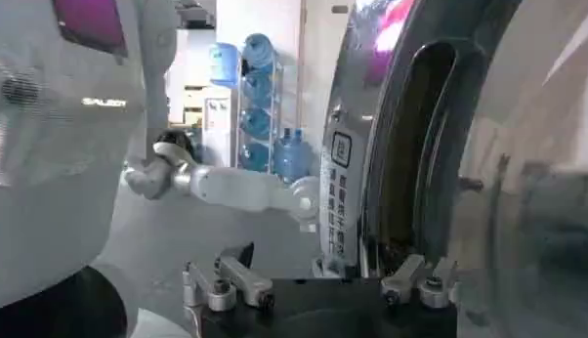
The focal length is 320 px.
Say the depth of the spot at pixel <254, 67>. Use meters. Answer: Around 2.29 m.
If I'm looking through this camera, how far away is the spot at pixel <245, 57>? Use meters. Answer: Around 2.30 m.
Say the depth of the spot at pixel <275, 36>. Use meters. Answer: Around 2.41 m.
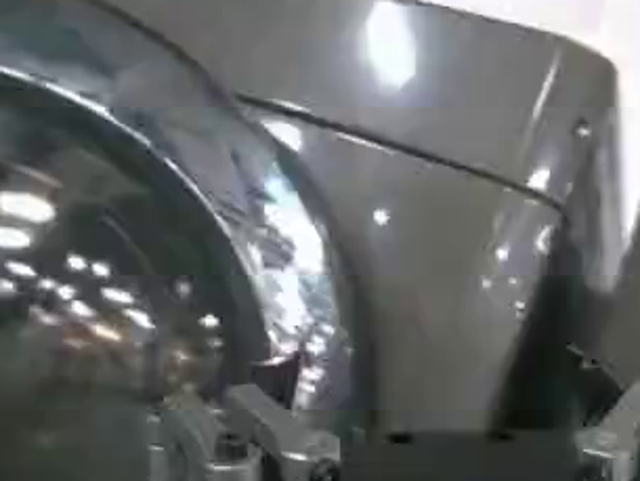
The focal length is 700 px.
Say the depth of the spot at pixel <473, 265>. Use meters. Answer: Around 0.54 m.
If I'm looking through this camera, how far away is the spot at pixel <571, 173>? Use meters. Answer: Around 0.54 m.
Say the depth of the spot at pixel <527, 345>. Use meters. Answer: Around 0.52 m.
